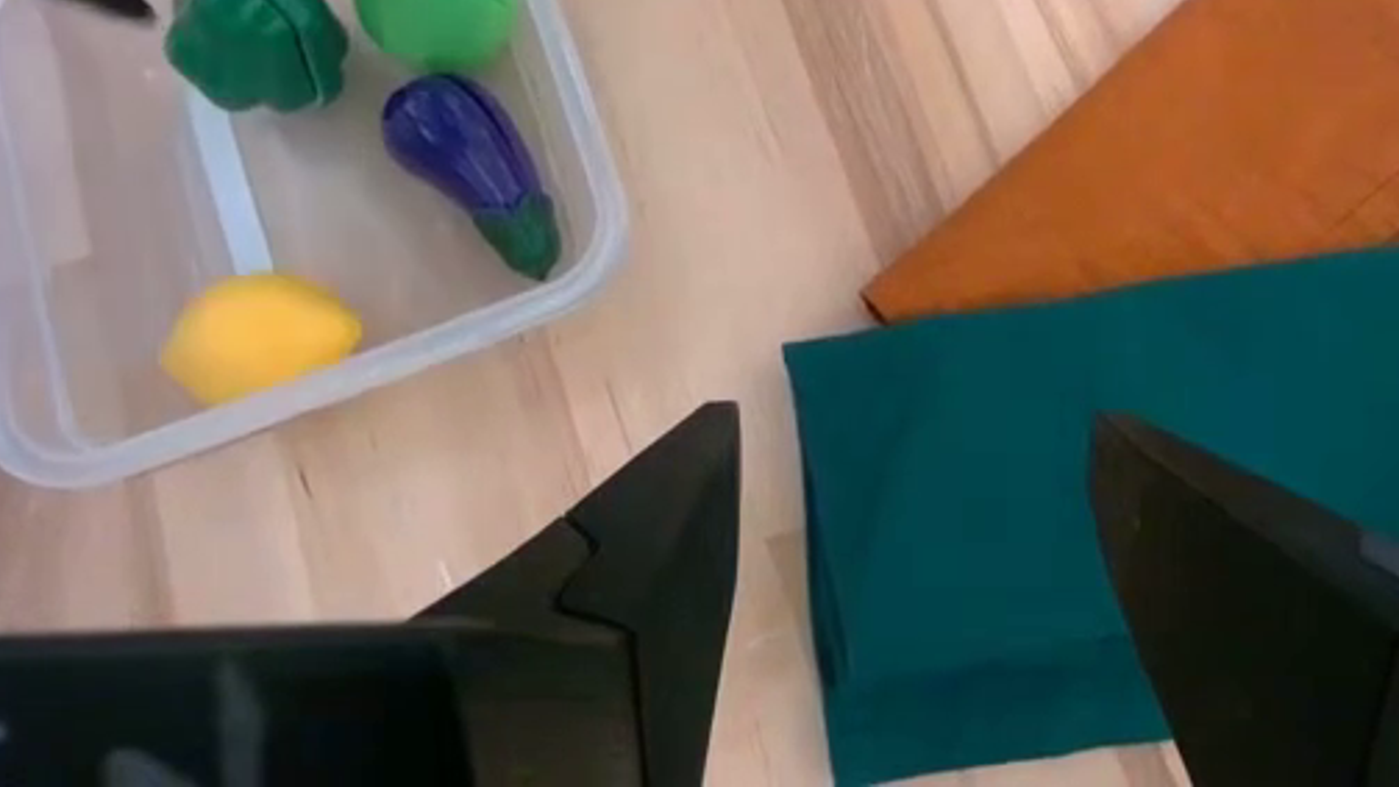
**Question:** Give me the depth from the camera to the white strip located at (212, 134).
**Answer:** around 0.310 metres

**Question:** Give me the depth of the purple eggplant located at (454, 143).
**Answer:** around 0.275 metres

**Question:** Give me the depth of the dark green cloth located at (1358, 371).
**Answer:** around 0.279 metres

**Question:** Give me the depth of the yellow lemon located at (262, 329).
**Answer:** around 0.255 metres

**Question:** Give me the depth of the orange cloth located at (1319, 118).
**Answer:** around 0.307 metres

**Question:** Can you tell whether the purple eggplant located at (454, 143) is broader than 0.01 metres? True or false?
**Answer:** true

